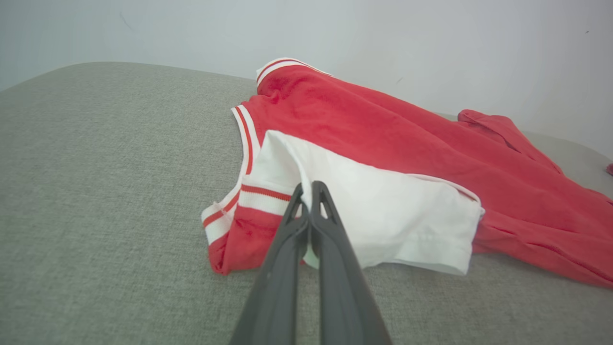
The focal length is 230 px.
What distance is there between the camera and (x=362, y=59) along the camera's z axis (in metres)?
0.53

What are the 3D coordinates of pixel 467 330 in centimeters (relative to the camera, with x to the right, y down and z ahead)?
(9.3, 8.6, 13.3)

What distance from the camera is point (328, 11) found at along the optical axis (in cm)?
46.5

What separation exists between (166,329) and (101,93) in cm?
27.2

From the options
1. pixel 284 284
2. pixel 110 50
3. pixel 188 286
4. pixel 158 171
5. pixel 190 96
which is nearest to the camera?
pixel 284 284

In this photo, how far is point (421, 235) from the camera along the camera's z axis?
0.14 m

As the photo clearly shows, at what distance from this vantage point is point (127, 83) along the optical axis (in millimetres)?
271

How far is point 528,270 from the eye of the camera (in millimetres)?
170

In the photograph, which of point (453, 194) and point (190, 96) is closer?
point (453, 194)

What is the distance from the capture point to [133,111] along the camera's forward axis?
224mm

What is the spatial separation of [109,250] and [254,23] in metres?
0.51

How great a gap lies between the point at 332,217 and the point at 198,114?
214 millimetres

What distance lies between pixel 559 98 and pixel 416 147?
70.1 cm

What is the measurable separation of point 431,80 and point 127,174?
25.08 inches

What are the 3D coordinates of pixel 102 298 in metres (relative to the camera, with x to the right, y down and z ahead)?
(-0.103, 0.057, 0.110)

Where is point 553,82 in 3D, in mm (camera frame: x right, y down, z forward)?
(633, -267, 562)

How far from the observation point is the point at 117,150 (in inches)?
7.10

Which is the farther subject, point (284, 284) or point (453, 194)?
point (453, 194)

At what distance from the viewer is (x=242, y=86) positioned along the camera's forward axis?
32.3 centimetres

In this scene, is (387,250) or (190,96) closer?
(387,250)

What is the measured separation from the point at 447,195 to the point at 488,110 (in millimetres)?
645

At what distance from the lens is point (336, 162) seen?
0.14m

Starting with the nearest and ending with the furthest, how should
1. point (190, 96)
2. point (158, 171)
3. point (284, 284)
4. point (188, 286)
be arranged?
point (284, 284)
point (188, 286)
point (158, 171)
point (190, 96)
